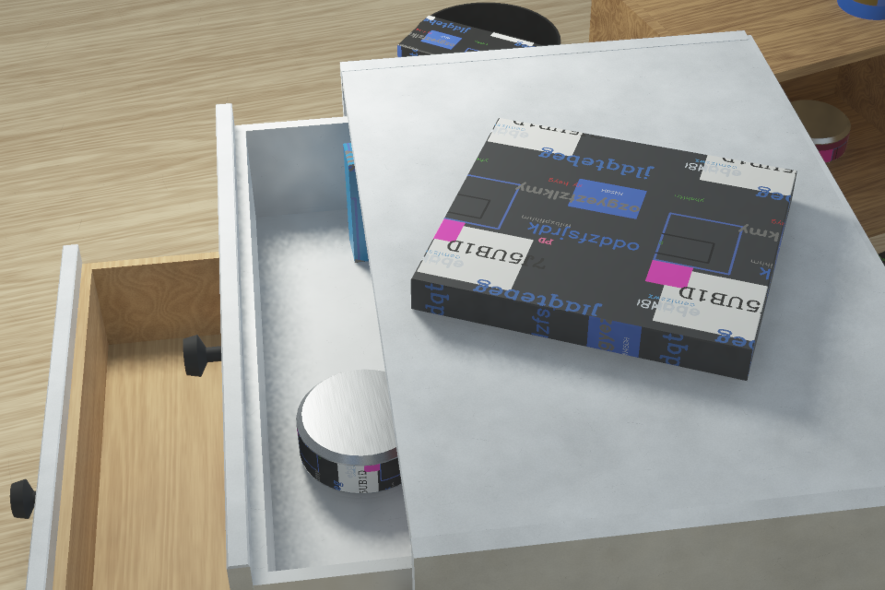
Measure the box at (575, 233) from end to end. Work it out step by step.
Physical size: about 20.2 cm
Edge pixels: (450, 206), (772, 276)
Size in the image = sqrt((772 - 450)^2 + (276 - 206)^2) = 330 px
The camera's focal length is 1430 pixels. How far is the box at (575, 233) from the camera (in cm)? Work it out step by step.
Distance = focal length * physical size / size in the image = 1430 * 20.2 / 330 = 87.5 cm
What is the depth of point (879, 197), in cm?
153.4
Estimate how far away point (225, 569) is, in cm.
100.8
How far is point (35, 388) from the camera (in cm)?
134.0
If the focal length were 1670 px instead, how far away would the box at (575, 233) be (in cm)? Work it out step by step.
Distance = focal length * physical size / size in the image = 1670 * 20.2 / 330 = 102.2 cm
